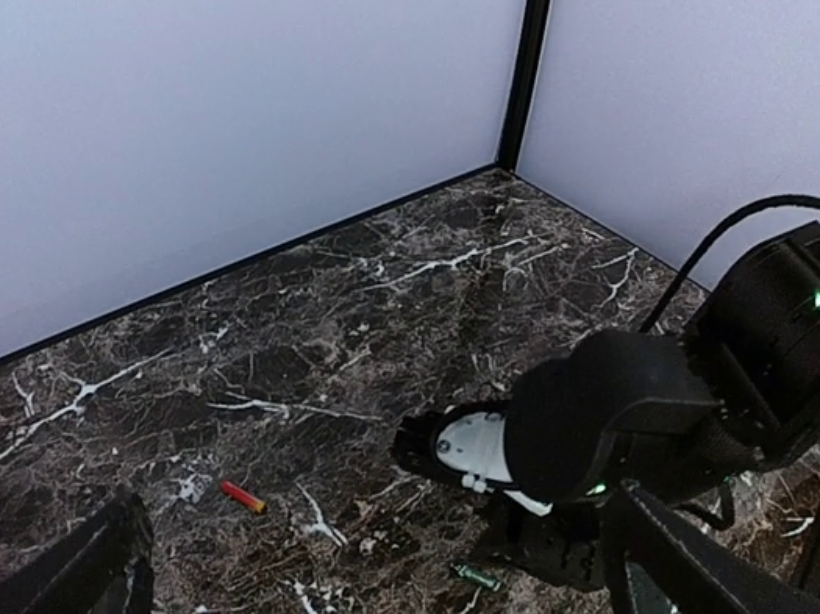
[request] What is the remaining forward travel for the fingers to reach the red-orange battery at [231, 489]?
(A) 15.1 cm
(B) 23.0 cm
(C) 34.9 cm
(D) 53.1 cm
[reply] B
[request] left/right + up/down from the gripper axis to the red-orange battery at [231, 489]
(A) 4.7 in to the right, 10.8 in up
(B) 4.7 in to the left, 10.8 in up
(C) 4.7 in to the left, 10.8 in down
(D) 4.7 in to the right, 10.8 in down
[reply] C
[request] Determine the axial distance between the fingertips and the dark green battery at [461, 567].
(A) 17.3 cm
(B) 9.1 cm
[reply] A
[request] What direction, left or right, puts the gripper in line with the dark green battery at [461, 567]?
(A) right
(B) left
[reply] A
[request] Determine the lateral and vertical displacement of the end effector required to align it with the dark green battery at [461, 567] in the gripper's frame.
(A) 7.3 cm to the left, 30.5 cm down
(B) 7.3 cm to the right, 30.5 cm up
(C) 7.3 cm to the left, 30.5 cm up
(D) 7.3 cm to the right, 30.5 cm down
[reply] D
